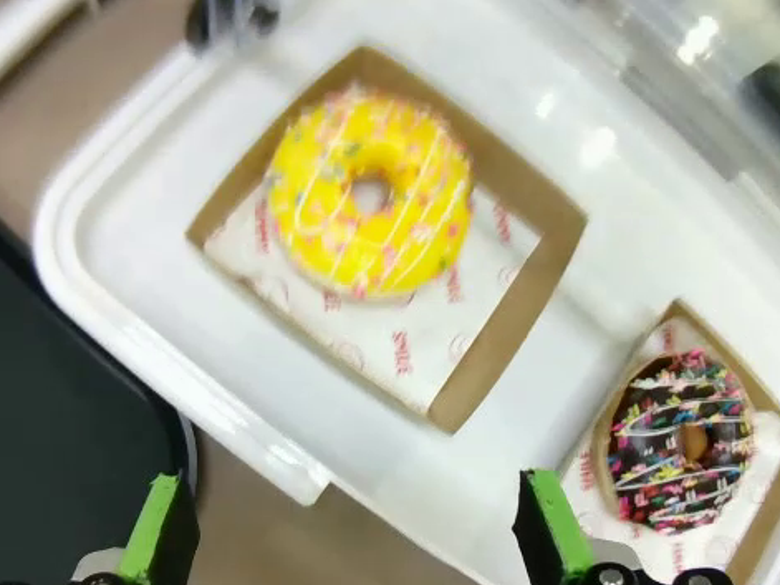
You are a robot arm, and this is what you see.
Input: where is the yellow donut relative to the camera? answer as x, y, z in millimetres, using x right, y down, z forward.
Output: [-12, -70, 252]
